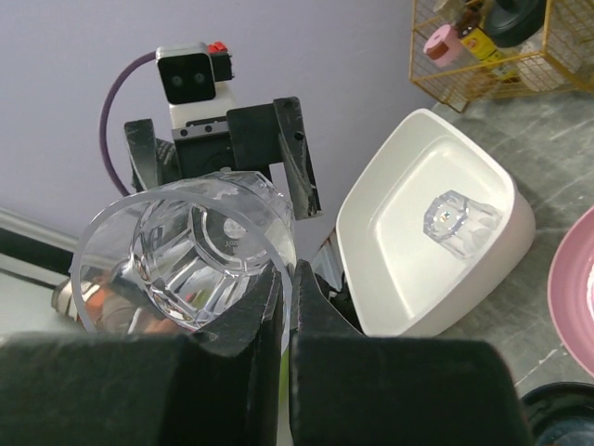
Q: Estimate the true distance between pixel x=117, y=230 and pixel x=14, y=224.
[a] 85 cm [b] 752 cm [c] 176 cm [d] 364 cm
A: a
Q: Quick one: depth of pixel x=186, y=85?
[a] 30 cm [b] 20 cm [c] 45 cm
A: a
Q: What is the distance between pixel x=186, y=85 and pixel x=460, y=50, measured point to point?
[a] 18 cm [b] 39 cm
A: b
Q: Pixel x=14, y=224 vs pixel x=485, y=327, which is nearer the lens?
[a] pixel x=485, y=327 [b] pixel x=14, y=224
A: a
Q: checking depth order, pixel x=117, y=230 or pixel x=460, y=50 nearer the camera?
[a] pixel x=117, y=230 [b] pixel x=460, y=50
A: a
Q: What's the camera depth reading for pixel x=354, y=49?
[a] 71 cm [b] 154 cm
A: a
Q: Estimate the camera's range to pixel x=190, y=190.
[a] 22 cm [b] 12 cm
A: b
